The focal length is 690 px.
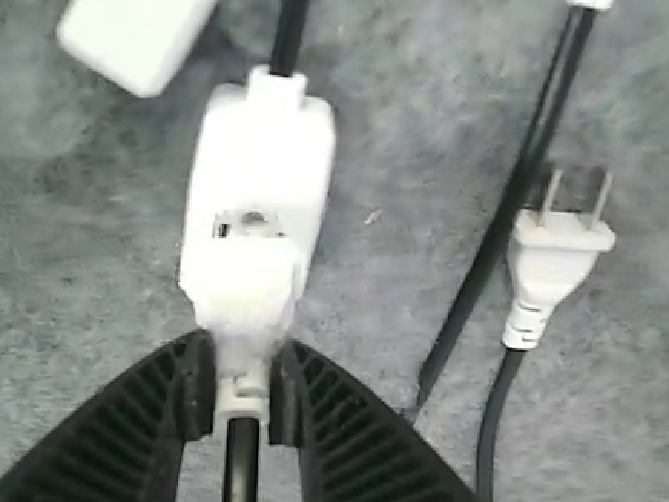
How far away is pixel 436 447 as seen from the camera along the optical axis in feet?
0.720

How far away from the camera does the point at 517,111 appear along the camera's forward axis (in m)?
0.163

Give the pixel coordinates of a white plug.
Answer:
[243,297]

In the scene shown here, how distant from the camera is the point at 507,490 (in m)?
0.229

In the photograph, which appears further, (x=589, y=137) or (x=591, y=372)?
(x=591, y=372)

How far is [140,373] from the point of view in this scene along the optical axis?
0.113m

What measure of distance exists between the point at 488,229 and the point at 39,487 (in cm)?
12.4

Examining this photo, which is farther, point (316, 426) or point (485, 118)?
point (485, 118)

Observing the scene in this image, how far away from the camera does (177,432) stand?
0.355ft

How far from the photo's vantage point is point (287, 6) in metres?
0.145

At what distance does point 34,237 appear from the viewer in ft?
0.576

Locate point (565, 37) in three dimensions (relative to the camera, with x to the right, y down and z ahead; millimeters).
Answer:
(50, -46, 154)

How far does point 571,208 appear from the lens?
0.176m

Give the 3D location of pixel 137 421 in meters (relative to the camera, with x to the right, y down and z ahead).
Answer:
(-0.030, 0.026, 0.103)

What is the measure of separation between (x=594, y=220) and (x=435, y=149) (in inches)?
1.70

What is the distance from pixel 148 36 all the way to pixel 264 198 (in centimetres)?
4.1

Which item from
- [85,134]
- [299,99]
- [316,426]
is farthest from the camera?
[85,134]

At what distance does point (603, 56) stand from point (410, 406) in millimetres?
110
